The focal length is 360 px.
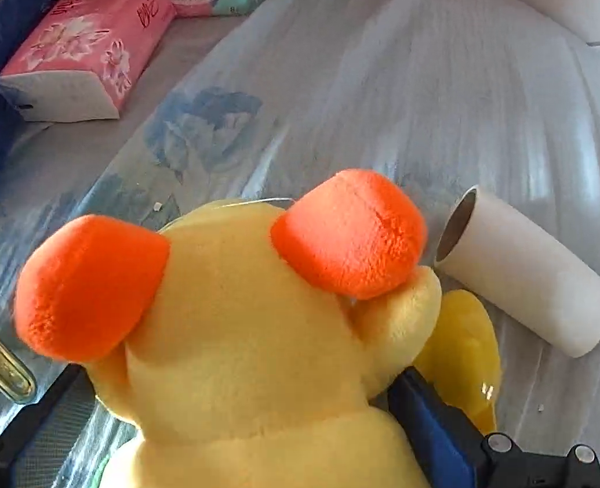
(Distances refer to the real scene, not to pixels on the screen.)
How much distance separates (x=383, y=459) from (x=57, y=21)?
29.6cm

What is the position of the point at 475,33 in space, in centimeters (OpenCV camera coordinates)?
(17.0, -19.2, 25.9)

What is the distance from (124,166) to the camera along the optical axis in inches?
7.10

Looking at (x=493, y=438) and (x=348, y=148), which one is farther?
(x=348, y=148)

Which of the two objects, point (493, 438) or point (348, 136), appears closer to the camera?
point (493, 438)

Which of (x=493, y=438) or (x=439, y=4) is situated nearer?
(x=493, y=438)

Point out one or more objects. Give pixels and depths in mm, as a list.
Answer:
- white roll [523, 273]: 139 mm
- yellow scoop [468, 354]: 119 mm

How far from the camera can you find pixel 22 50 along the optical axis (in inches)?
6.26

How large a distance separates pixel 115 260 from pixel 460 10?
0.370 m

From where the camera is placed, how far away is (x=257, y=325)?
0.088 m

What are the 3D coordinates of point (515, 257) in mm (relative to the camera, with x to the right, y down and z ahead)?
(97, 4, 139)

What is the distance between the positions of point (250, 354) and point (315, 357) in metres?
0.017

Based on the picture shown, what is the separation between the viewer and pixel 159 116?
0.195m

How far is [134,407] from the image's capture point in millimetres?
84

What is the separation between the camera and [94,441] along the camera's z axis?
13.3 centimetres

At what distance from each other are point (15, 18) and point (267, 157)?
0.736 ft

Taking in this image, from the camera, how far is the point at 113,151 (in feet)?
0.619

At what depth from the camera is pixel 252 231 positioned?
0.328ft
